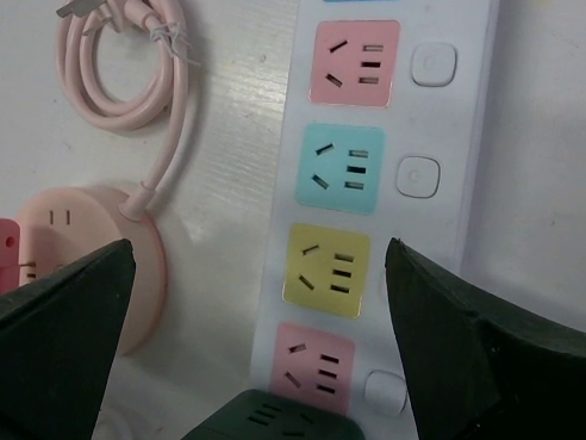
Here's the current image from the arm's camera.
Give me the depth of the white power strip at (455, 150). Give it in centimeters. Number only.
17
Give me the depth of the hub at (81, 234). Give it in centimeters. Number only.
24
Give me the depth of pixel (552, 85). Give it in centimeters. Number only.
18
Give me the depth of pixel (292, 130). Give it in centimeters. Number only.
20
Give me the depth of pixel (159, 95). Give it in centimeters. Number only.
24
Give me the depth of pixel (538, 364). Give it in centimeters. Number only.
6
